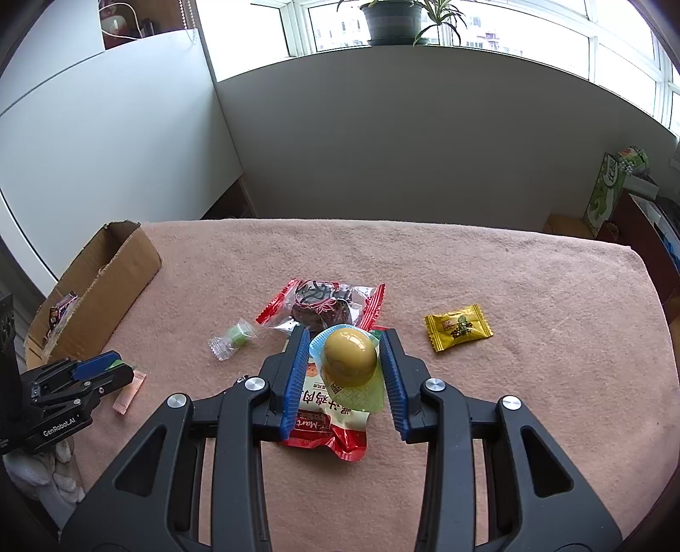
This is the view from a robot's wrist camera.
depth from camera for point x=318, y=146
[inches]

25.7in.

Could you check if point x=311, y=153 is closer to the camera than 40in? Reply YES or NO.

YES.

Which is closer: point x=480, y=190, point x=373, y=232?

Point x=373, y=232.

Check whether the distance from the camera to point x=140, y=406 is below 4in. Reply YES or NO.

NO.

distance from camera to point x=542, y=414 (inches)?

4.5in.

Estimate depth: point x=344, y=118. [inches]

22.8in.

